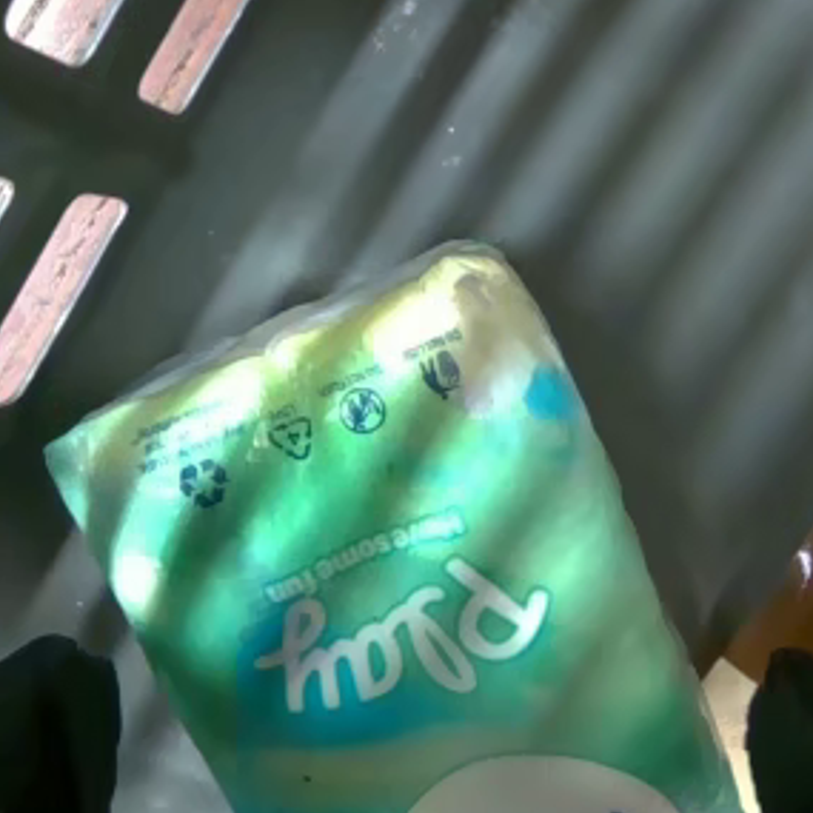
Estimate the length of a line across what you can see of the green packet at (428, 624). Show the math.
Real size ≈ 5.0 cm
Edge pixels: (190, 729), (632, 535)
Size in pixels = sqrt((632 - 190)^2 + (729 - 535)^2) = 483 px
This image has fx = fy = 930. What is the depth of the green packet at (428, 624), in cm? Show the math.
Depth = focal length * real size / size in pixels = 930 * 5.0 / 483 = 9.6 cm
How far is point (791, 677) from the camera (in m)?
0.089
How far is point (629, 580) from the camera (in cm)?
9.4
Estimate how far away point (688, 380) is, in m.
0.119
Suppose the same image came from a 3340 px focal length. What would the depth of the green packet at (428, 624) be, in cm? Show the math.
Depth = focal length * real size / size in pixels = 3340 * 5.0 / 483 = 34.6 cm
